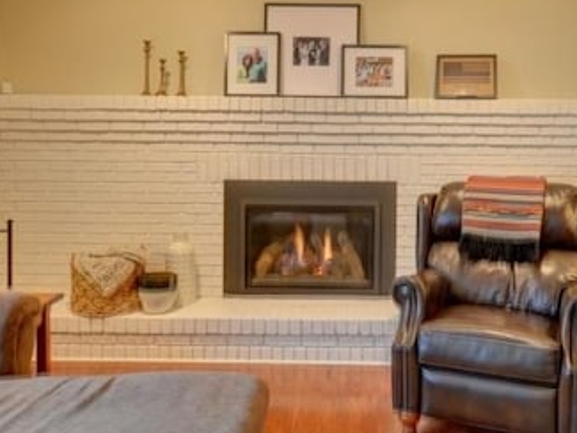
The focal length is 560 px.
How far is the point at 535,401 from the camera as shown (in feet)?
6.84

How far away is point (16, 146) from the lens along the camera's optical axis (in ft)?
11.4

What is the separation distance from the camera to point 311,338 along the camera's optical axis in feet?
10.4

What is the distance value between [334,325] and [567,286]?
4.13 ft

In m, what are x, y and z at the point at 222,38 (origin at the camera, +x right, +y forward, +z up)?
(-0.40, 3.39, 1.10)

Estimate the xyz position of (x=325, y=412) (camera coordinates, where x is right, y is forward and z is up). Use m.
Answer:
(0.18, 2.59, -0.86)

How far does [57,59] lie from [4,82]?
349 millimetres

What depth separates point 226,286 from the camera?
354 cm

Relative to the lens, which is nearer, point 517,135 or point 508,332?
point 508,332

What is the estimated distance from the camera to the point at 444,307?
2.52m

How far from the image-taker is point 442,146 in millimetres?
3288

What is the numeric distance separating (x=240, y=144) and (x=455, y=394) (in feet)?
6.19

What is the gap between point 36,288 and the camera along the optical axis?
11.9 ft

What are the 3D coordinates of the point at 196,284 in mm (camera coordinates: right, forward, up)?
(-541, 3486, -398)

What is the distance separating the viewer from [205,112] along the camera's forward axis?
335cm

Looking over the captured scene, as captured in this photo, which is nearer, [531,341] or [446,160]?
[531,341]

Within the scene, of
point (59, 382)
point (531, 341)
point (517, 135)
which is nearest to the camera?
point (59, 382)

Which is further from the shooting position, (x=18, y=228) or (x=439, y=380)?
(x=18, y=228)

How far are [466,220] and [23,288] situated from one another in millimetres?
2643

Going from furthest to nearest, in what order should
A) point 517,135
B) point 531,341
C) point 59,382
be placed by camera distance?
point 517,135
point 531,341
point 59,382

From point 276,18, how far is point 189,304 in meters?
1.78

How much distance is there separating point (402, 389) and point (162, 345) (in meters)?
1.47

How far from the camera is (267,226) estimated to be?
3.55 m
